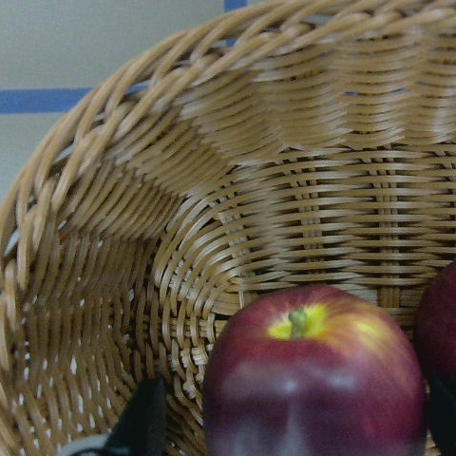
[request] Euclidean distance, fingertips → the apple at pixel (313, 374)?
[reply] 38 mm
